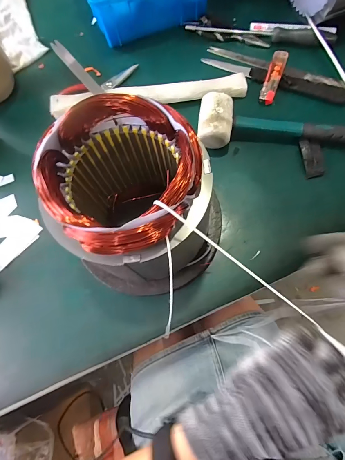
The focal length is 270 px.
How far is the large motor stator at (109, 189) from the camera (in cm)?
30.1
